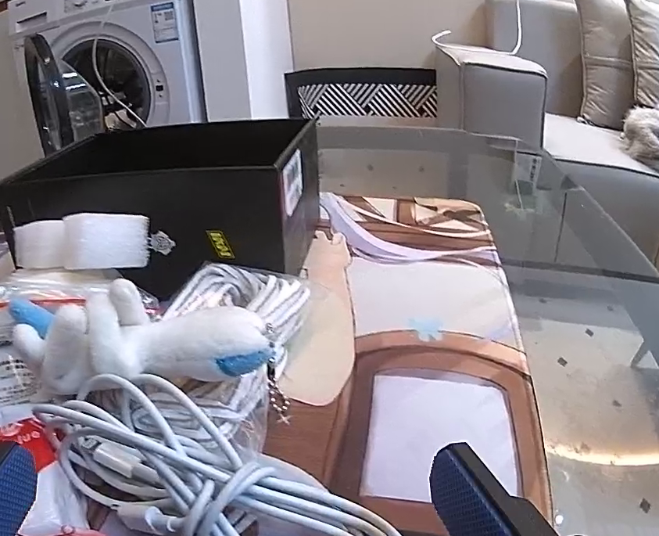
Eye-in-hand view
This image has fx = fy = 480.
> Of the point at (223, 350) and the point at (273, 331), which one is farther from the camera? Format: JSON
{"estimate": "point at (273, 331)"}
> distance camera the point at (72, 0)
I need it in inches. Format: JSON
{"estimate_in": 41.9}
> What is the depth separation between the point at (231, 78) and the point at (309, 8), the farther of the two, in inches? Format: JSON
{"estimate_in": 13.8}
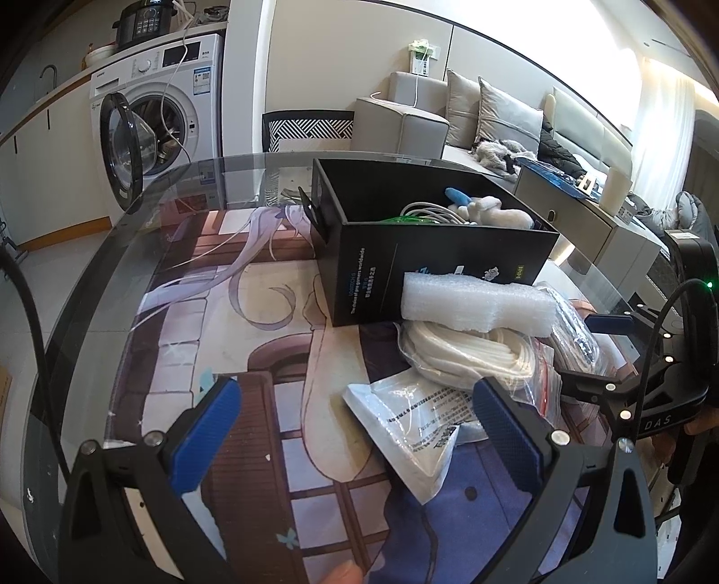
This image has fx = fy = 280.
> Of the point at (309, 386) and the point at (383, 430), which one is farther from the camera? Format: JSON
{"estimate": "point at (309, 386)"}
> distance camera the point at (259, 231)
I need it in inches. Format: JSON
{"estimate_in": 9.9}
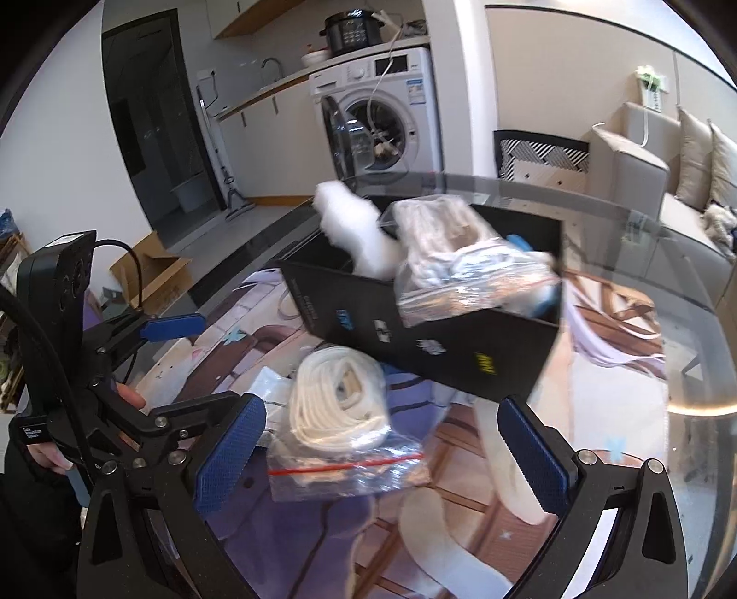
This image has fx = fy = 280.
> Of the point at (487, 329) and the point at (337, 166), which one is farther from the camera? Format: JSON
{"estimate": "point at (337, 166)"}
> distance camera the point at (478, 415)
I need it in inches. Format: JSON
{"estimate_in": 6.2}
